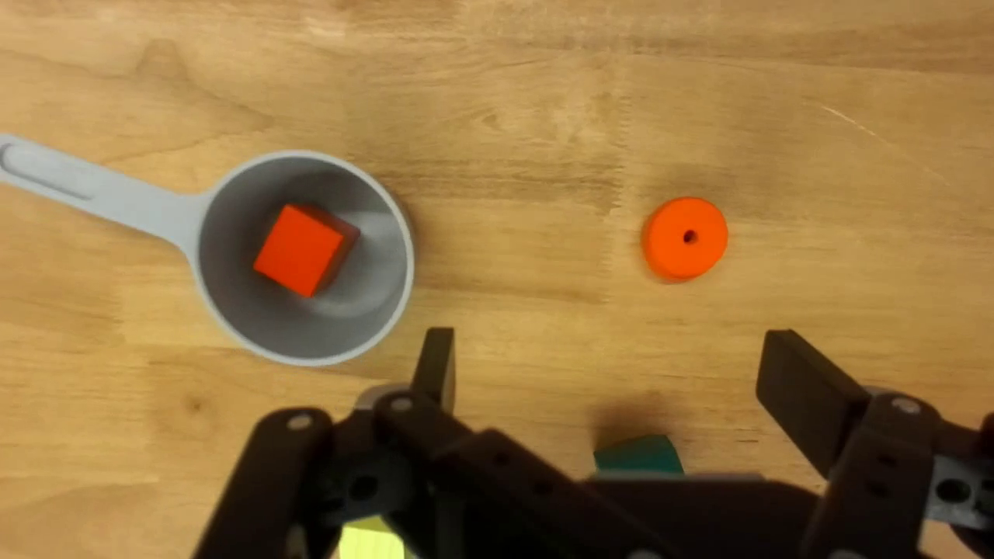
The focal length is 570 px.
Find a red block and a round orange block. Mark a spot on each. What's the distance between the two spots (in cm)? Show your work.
Red block: pixel (299, 248), depth ≈ 24.4 cm
Round orange block: pixel (687, 248), depth ≈ 26.5 cm
Difference across the image ≈ 17.3 cm
Depth difference = 26.5 - 24.4 = 2.1 cm
Total distance = sqrt(difference across the image^2 + depth difference^2) = sqrt(17.3^2 + 2.1^2) = 17.4 cm
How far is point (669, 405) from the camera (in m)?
0.300
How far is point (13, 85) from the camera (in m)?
0.266
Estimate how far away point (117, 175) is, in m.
0.218
